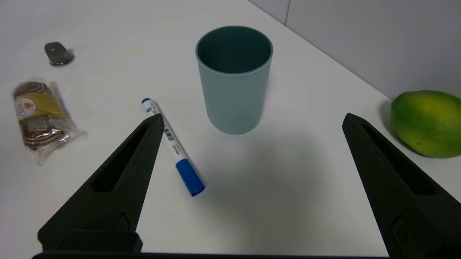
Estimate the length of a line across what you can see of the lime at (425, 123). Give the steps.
True size ≈ 7.6 cm
Edge pixels: (425, 90), (425, 156)
Size in pixels = 156 - 90 = 66 px
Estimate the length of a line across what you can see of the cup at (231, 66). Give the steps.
True size ≈ 12.1 cm
Edge pixels: (221, 131), (238, 26)
Size in pixels = √((238 - 221)² + (131 - 26)²) = 106 px
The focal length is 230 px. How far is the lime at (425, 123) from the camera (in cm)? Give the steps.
Depth = focal length × true size / size in pixels = 230 × 7.6 / 66 = 26.5 cm
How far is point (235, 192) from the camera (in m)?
0.25
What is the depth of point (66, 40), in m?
0.40
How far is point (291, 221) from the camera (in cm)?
23.6
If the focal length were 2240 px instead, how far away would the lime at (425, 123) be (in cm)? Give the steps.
Depth = focal length × true size / size in pixels = 2240 × 7.6 / 66 = 257.9 cm
